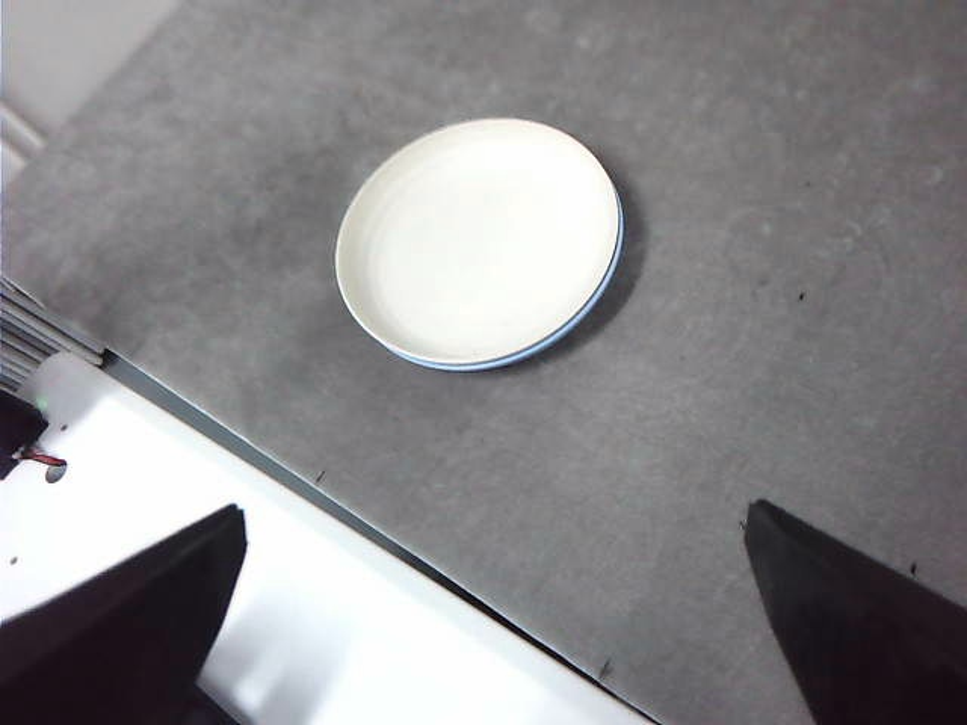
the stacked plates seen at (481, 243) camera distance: 50 centimeters
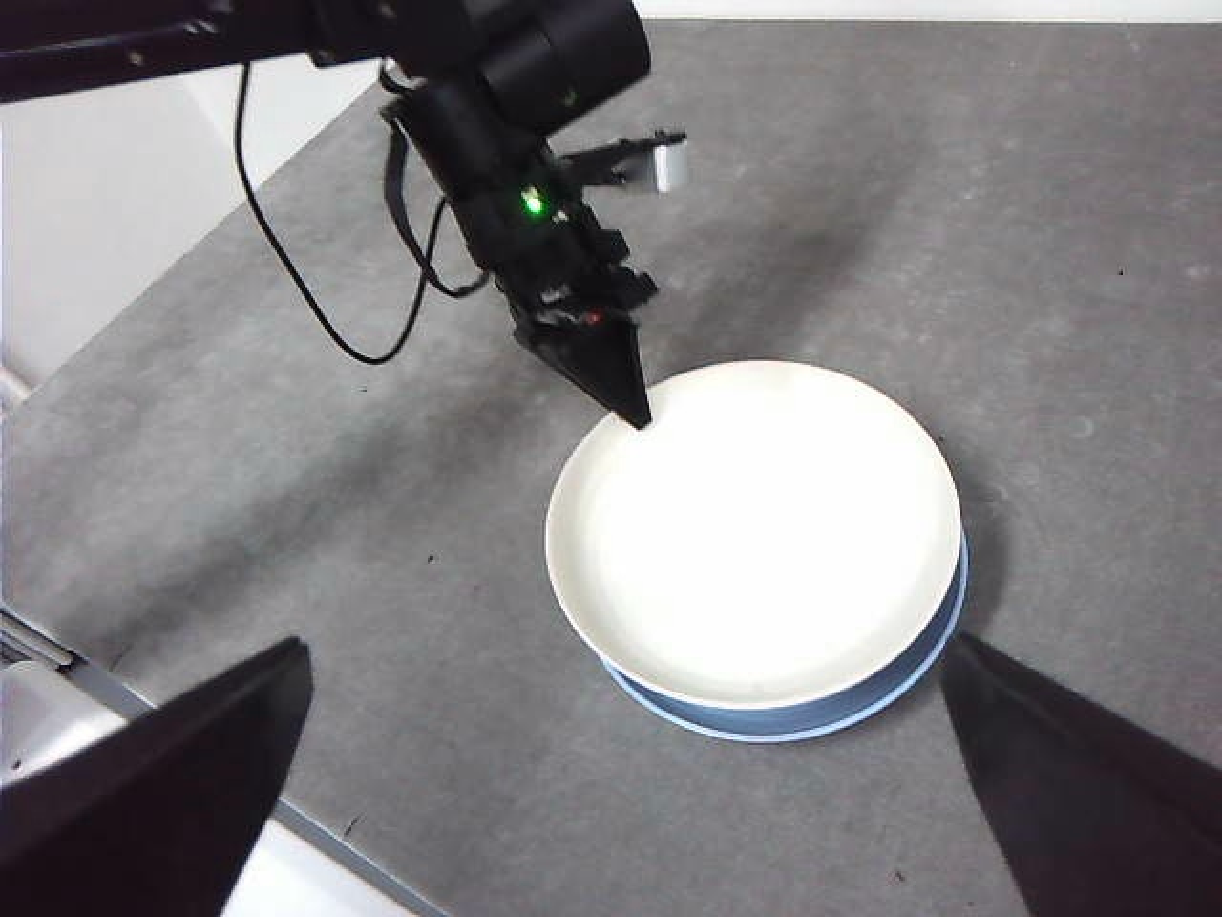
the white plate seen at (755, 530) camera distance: 46 centimeters
